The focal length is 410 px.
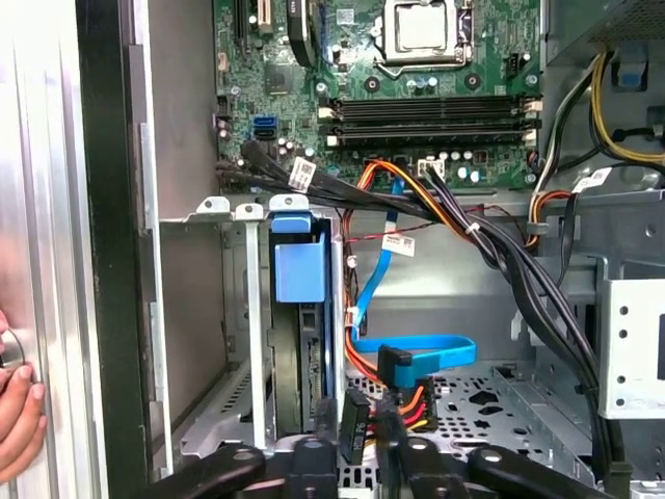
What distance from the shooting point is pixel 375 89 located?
309 millimetres

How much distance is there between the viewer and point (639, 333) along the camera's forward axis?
0.172 m

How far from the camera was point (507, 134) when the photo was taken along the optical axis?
28.7cm

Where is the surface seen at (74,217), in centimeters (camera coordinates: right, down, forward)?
(-22.0, -3.2, 34.9)

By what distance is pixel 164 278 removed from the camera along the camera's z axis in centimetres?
23.2

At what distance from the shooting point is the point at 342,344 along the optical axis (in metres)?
0.198

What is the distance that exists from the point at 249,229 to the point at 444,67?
0.696 feet

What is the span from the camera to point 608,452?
19.5 centimetres

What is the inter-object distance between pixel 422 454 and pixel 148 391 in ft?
0.423

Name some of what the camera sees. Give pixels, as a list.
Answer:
- blue flat cable [417,344]

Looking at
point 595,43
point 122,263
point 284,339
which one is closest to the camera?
point 122,263

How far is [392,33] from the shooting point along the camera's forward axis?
0.303 m

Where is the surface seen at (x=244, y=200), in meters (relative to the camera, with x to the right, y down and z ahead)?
(-0.069, -0.044, 0.328)

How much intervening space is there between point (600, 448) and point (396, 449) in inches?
5.88

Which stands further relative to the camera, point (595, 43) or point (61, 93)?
point (61, 93)

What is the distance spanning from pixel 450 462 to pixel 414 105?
25.9cm

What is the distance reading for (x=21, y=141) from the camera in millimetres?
347

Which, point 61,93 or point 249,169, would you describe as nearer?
point 249,169
